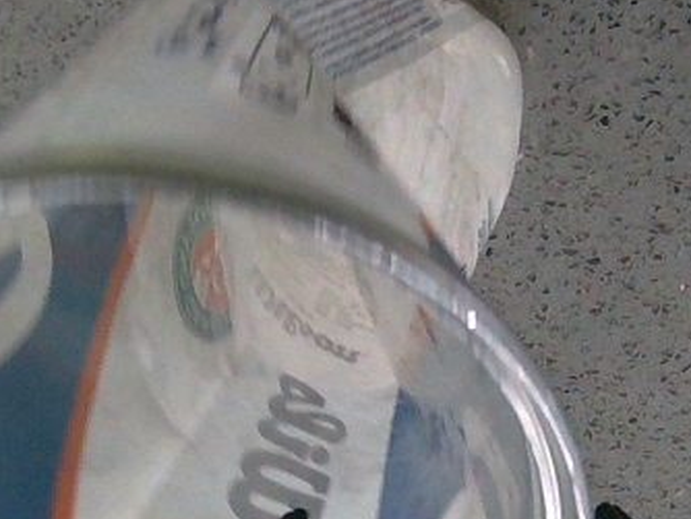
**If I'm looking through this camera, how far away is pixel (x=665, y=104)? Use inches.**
Somewhere near 9 inches.

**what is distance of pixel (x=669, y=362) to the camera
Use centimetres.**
Depth: 26 centimetres.

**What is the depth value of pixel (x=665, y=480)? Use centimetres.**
The camera is 27 centimetres from pixel (x=665, y=480).

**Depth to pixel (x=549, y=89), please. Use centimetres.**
25 centimetres or so.

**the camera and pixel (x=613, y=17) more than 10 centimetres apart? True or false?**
True

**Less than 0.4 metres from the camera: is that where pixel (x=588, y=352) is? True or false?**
True

